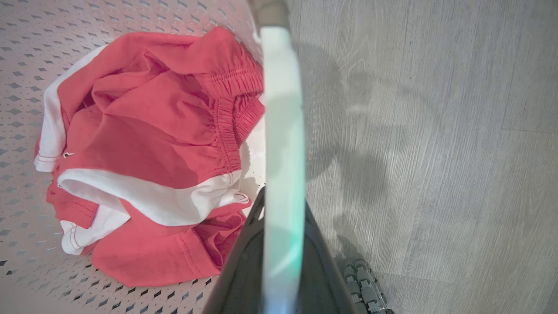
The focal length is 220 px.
* **nearest pick (pixel (312, 27), pixel (168, 143)):** pixel (168, 143)
* **direct distance pixel (168, 143)–pixel (327, 63) (inches):** 13.1
* **pixel (327, 63) z distance from camera (inches):** 15.6
